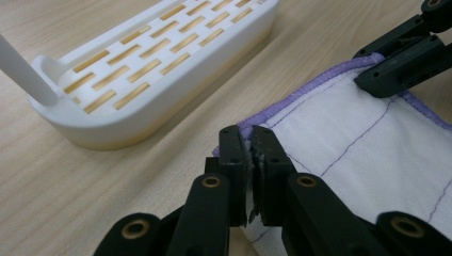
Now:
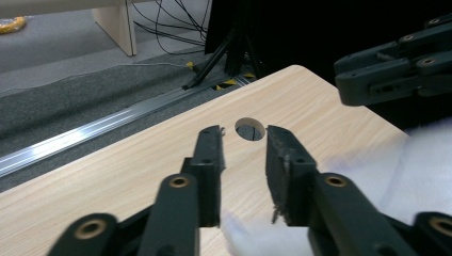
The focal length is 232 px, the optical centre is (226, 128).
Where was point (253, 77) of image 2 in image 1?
out of view
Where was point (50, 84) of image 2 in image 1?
out of view
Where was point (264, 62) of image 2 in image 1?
out of view
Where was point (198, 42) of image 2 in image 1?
out of view
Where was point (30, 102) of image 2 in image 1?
out of view
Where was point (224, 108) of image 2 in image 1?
out of view
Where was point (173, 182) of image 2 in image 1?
on the gripper
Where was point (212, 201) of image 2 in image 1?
on the gripper
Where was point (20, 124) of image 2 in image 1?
out of view
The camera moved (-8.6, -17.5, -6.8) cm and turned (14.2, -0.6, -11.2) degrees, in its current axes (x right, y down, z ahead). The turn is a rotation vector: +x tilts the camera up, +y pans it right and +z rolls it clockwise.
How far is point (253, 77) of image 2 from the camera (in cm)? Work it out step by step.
Same point in image 1: out of view, so can't triangulate
Depth by eye ≈ 151.8 cm
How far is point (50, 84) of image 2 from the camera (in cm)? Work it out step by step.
Same point in image 1: out of view, so can't triangulate
Depth by eye ≈ 119.9 cm
